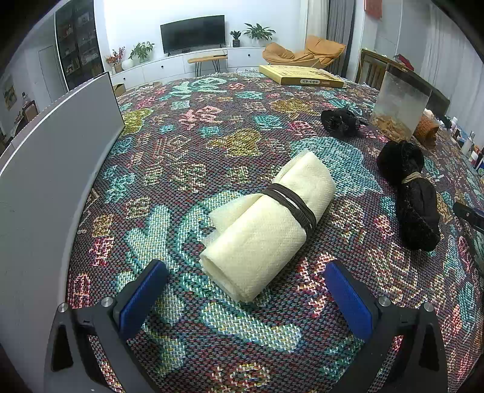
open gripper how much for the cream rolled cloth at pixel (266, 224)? Close to 4.3 centimetres.
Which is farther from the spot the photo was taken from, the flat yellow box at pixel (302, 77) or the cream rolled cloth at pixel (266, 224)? The flat yellow box sits farther back.
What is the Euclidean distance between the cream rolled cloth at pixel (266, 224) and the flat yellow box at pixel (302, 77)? Straight line: 37.3 centimetres.
